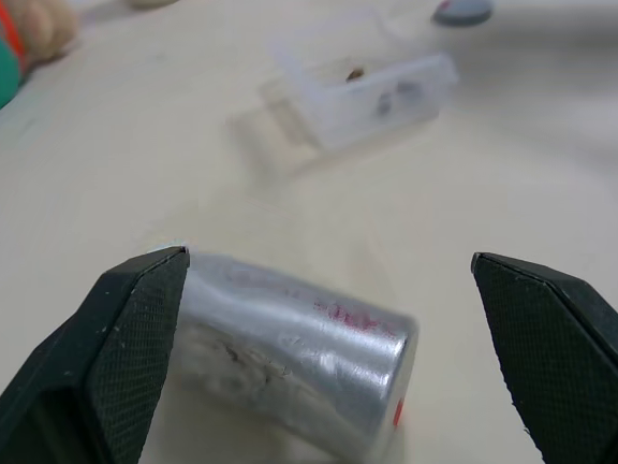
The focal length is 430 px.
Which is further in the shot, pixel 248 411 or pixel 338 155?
pixel 338 155

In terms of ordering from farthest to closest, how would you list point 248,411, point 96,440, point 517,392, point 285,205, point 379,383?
point 285,205, point 248,411, point 379,383, point 517,392, point 96,440

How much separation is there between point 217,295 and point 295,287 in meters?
0.03

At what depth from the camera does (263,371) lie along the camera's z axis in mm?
139

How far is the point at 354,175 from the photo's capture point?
281 millimetres

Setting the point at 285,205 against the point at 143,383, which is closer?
the point at 143,383

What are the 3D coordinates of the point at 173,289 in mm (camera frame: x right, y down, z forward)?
(-30, 13, 93)

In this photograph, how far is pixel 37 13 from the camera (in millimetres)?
427

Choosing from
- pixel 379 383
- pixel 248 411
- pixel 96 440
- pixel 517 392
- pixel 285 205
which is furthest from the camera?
pixel 285 205

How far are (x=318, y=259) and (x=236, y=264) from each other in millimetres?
80

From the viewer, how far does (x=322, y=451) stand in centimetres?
15.9

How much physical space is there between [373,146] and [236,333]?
197 mm

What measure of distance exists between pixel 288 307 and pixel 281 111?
243mm

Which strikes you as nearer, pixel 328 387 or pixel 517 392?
pixel 517 392

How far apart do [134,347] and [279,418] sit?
95 mm

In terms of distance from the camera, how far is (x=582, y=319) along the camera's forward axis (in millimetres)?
68

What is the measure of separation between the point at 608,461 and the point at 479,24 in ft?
1.39

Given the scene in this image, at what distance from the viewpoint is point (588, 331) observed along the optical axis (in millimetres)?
67

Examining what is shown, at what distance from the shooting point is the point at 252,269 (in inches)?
6.27

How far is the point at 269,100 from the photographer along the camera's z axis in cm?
36.5

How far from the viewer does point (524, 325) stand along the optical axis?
8.2 centimetres

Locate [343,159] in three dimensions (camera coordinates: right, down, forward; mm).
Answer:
(24, -50, 295)

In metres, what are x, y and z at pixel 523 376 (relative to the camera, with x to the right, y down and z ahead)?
(0.042, 0.028, 0.082)
